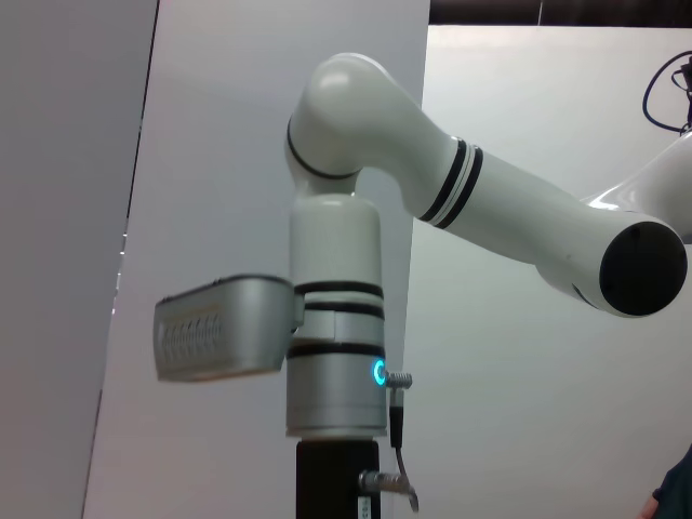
Q1. what is the distance from camera to the spot at pixel column 652, row 376 minus the distance to the spot at pixel column 281, row 216
[meters]
A1. 1.660 m more distance.

Q2. Can you tell me whether the spot at pixel column 427, row 460 or the spot at pixel column 120, row 204 is closer to the camera?
A2. That's the spot at pixel column 120, row 204.

Q3. Ranking the spot at pixel column 38, row 64 and the spot at pixel column 624, row 154 by distance from the camera, which comes out farther?
A3. My answer is the spot at pixel column 624, row 154.

Q4. Please tell me the depth of the spot at pixel column 38, row 27 as seen from the camera. [meters]
A4. 0.700 m, roughly.

Q5. How far is the spot at pixel column 281, row 216 from the spot at pixel column 38, row 27 in meters?
A5. About 0.371 m.

Q6. What is the true 3D distance from the spot at pixel column 427, row 460 to the spot at pixel column 652, row 376 in meters?
A6. My estimate is 0.937 m.

